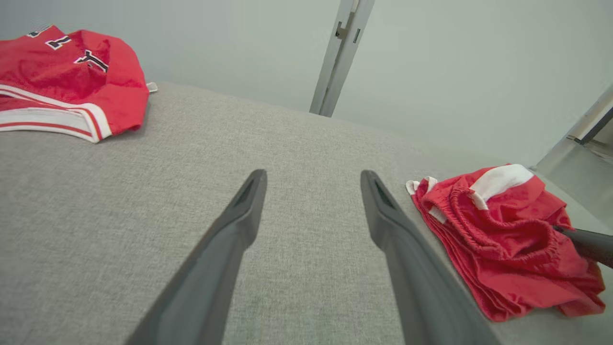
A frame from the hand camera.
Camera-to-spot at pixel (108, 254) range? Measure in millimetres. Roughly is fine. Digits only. 151
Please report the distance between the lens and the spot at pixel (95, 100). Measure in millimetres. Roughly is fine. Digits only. 238
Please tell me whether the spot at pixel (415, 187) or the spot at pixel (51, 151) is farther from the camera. spot at pixel (415, 187)
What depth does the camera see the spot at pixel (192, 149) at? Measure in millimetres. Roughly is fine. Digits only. 248
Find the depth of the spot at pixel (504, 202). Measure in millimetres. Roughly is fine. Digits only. 249
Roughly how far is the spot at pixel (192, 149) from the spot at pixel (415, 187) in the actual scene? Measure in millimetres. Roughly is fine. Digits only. 270
